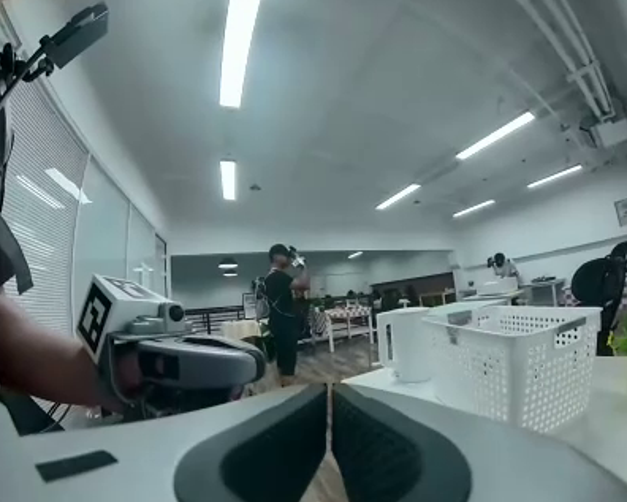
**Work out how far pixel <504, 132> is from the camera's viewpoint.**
The camera is 239 cm from pixel <504, 132>.

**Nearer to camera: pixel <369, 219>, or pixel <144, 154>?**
Pixel <144, 154> sits closer.

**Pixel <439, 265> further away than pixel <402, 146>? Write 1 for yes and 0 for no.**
1

